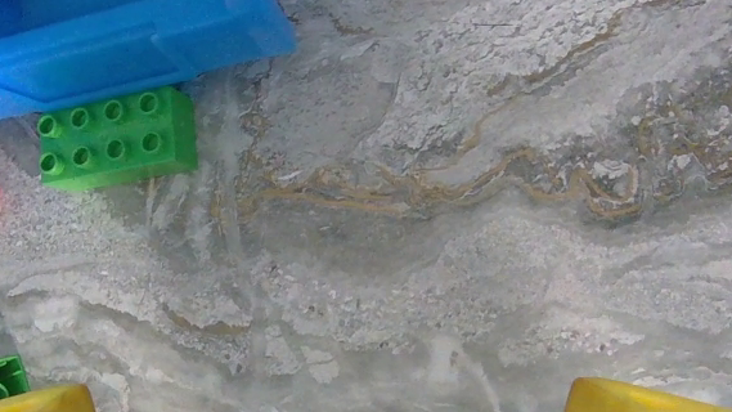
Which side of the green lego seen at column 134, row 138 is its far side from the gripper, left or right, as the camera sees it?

left

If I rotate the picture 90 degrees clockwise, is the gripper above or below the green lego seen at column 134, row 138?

below

